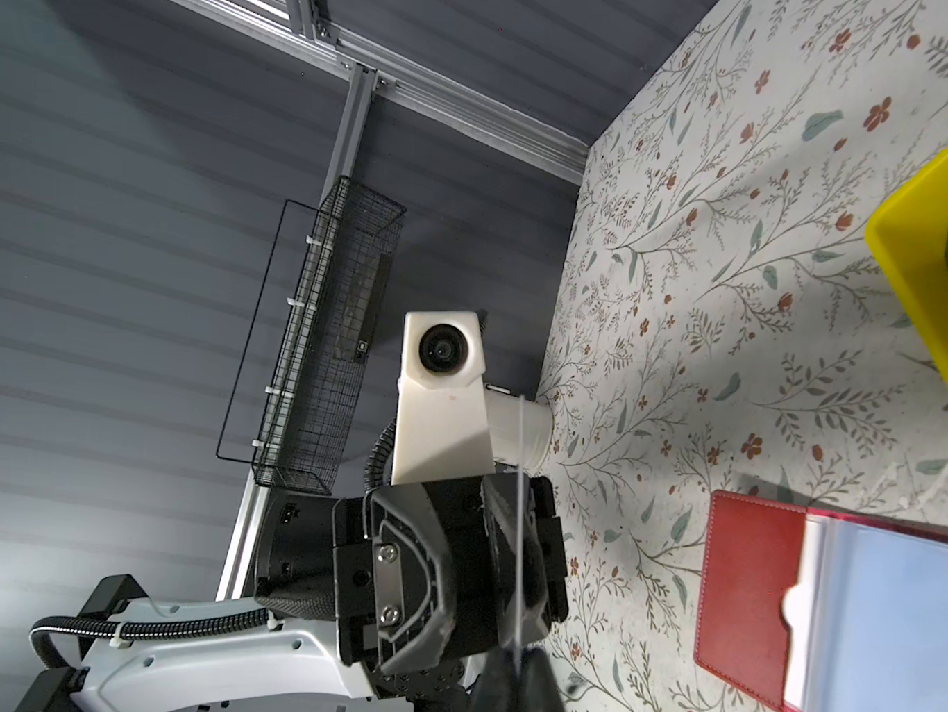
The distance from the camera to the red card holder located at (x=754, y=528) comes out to 277 mm.
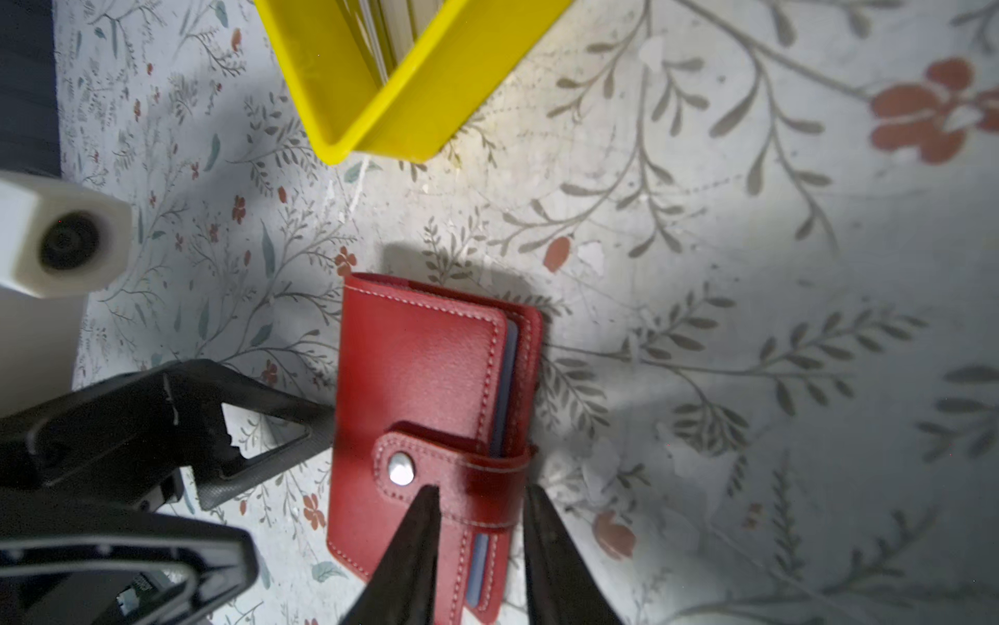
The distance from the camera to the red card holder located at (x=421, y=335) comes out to 108 mm.
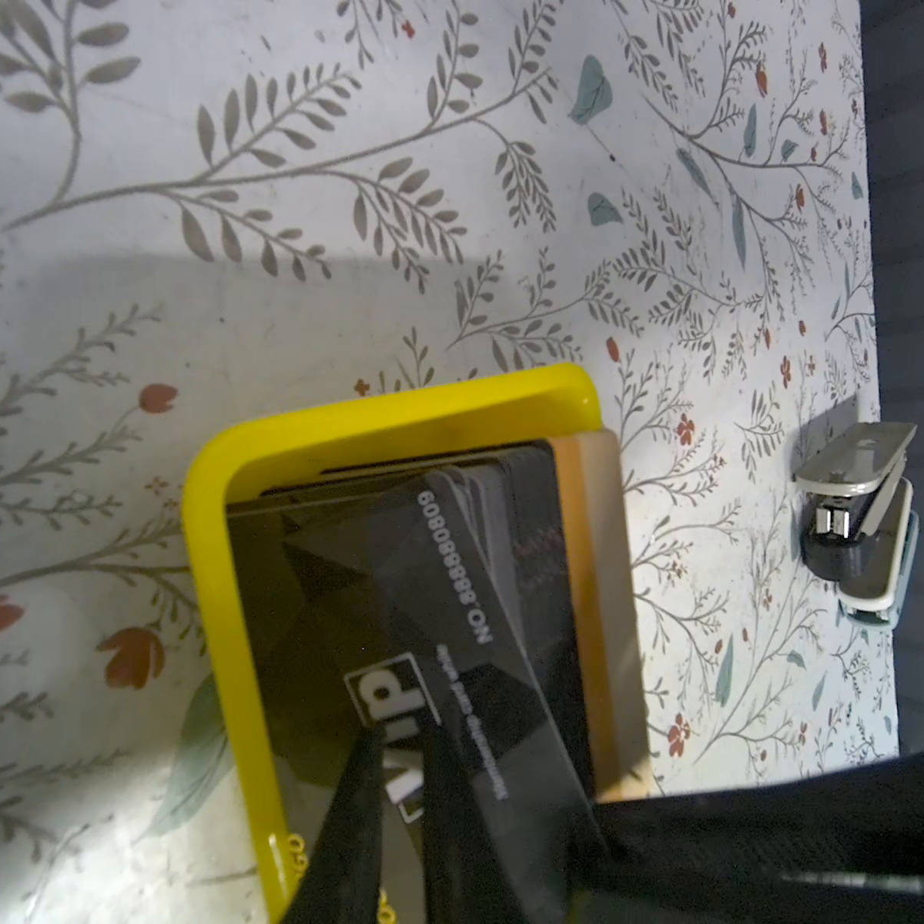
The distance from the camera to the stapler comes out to 300 mm.
